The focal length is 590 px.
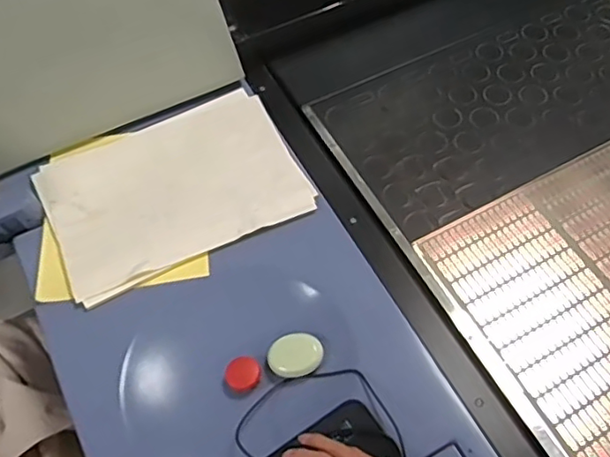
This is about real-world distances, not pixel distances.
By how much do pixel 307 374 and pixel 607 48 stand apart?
26.74 inches

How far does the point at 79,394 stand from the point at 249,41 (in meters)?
0.559

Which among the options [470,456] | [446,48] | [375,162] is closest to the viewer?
[470,456]

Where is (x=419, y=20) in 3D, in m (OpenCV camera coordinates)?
(0.185, -0.331, 0.945)

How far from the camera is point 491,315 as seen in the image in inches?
26.41

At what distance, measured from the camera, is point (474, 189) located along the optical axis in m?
0.761

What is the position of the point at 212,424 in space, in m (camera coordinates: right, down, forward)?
(-0.099, 0.215, 0.657)

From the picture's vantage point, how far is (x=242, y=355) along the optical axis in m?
0.700

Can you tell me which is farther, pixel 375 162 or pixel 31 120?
pixel 31 120

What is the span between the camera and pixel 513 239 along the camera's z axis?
0.722 meters

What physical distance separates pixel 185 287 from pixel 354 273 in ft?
0.672

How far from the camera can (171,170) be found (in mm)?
836

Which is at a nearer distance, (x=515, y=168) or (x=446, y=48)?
(x=515, y=168)

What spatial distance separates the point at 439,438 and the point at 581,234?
0.320m

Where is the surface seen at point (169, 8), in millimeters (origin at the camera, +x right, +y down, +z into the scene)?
(-176, -292, 837)

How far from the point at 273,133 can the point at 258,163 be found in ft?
0.183

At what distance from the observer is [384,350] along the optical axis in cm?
66.5

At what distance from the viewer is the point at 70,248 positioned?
0.779 meters

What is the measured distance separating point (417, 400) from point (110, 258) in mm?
411

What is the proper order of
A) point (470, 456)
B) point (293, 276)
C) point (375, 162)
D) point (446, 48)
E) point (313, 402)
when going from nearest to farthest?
1. point (470, 456)
2. point (313, 402)
3. point (293, 276)
4. point (375, 162)
5. point (446, 48)

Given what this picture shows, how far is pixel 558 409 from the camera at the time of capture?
1.971 feet

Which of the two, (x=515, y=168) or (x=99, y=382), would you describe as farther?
(x=515, y=168)

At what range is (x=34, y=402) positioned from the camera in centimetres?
79.2
